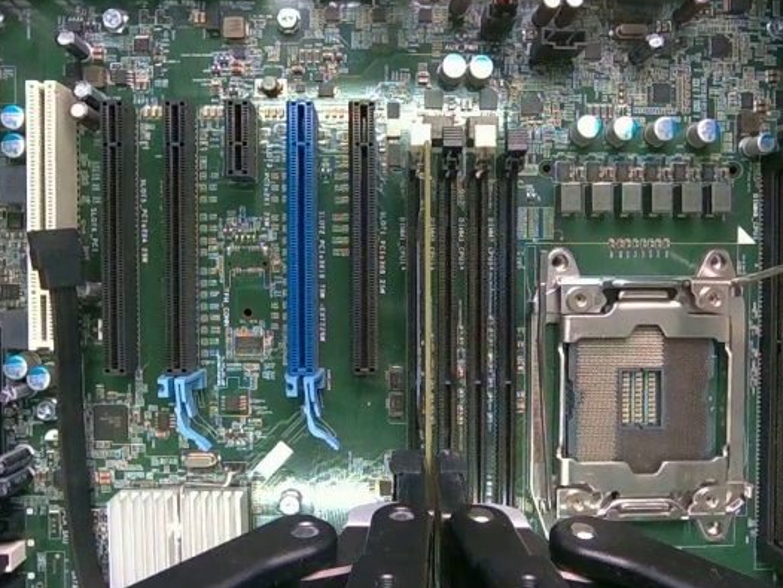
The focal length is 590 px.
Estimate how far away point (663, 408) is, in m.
0.203
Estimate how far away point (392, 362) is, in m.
0.203
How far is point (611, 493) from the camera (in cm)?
20.3
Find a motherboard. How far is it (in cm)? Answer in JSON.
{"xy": [381, 225], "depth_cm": 20.3}
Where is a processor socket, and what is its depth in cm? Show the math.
Pixel: (649, 378)
Opposite edges: (642, 519), (644, 278)
Size in pixels = √((644 - 642)² + (519 - 278)²) = 241 px
Physical size ≈ 8.4 cm
Depth = focal length × physical size / size in pixels = 590 × 8.4 / 241 = 20.6 cm
